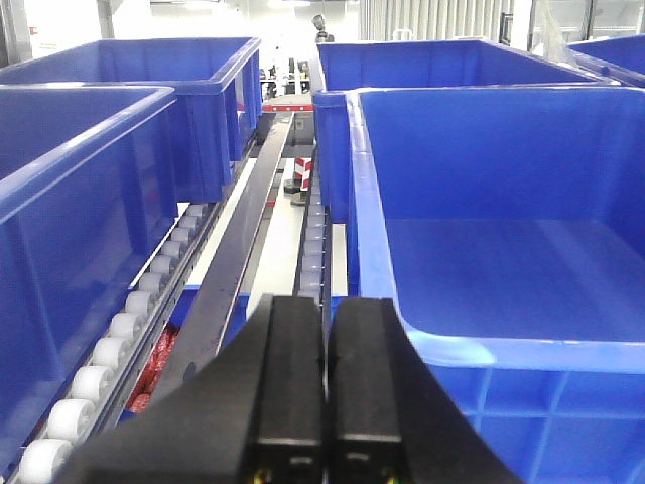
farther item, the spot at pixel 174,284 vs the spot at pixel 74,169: the spot at pixel 174,284
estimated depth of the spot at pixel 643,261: 0.524 meters
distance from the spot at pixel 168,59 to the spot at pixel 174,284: 0.647 meters
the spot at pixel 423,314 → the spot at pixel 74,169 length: 0.322 meters
